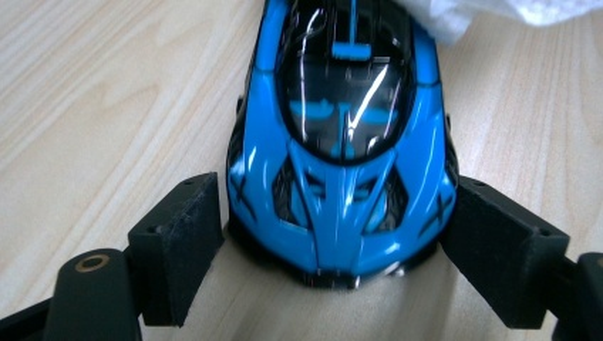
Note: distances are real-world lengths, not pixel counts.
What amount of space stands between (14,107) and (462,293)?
0.185 metres

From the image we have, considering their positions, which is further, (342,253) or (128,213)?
(128,213)

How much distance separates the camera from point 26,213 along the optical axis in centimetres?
10.9

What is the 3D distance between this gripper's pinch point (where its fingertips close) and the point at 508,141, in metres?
0.071

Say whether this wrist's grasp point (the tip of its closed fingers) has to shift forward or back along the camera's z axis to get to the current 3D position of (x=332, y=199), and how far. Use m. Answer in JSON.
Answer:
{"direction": "back", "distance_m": 0.038}

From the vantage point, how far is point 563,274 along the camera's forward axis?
0.057 meters

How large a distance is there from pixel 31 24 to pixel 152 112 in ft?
0.277

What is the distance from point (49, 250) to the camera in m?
0.104

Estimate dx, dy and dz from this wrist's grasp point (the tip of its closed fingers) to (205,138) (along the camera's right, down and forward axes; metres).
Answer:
(-0.047, -0.019, 0.007)

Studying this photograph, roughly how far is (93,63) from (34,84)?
25 millimetres

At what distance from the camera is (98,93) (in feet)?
0.423

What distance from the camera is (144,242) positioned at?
61 mm

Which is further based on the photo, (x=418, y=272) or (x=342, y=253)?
(x=418, y=272)

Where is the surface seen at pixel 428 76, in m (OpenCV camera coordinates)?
(0.036, -0.026, 0.085)

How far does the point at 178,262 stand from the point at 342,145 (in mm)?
47

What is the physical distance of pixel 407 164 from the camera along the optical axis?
7.8cm

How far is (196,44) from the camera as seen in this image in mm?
138

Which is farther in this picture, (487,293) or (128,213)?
(128,213)

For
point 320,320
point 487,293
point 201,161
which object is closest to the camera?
point 487,293

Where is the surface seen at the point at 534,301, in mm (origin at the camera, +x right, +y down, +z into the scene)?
(47, 26, 61)

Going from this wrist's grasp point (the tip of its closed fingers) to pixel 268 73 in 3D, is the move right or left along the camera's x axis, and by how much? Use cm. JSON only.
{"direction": "left", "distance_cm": 2.0}

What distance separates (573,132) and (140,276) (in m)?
0.152

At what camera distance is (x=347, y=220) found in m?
0.073

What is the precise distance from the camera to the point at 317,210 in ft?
0.242

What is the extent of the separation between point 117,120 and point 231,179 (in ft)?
0.249

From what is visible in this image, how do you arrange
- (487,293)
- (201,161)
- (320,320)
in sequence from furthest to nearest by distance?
1. (201,161)
2. (320,320)
3. (487,293)

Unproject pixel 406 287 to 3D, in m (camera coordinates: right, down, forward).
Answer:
(0.033, 0.037, 0.097)
